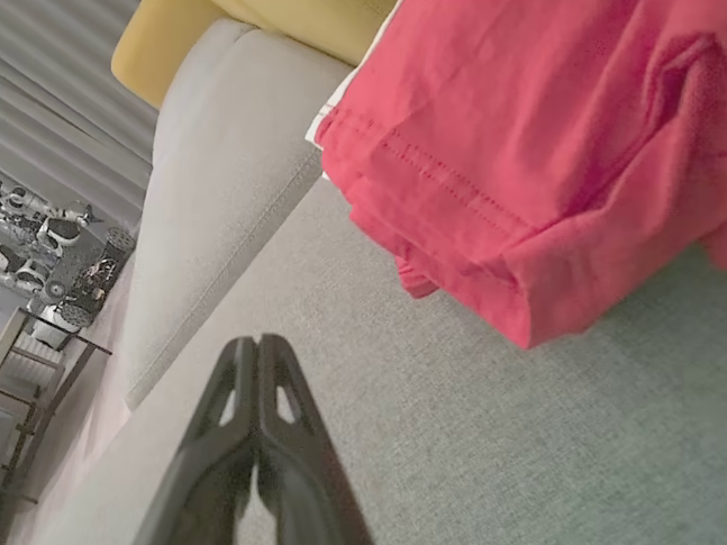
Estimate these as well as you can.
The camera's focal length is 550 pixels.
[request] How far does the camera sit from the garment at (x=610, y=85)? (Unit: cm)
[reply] Around 15.9 centimeters.
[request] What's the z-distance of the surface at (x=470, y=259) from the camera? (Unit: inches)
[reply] Around 6.8 inches.
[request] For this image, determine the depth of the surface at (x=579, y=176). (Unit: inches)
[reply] Around 6.4 inches.
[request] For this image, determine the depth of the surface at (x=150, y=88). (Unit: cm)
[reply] Around 279.1 centimeters.
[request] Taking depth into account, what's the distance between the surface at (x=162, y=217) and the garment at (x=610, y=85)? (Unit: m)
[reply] Around 0.932 meters.
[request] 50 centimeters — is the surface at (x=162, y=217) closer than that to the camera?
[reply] No.
